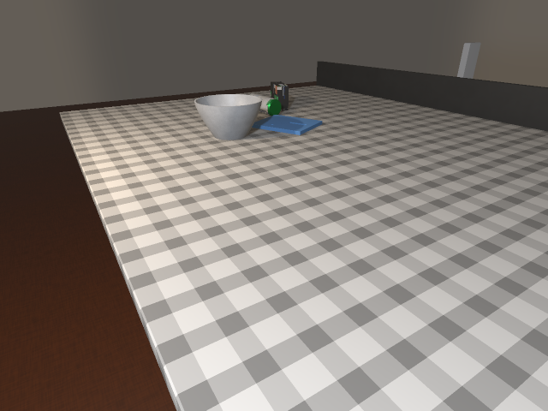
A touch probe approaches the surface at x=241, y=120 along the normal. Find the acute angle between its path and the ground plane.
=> About 24°
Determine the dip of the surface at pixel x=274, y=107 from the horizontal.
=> About 89°
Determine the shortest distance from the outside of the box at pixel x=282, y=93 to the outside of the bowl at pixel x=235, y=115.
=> About 23.8 cm
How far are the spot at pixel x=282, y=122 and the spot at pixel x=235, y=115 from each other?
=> About 21.3 cm
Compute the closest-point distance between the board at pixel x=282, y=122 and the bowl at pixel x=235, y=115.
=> About 4.1 cm
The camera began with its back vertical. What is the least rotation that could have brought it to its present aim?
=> About 27°
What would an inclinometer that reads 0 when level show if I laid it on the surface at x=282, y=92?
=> About 90°
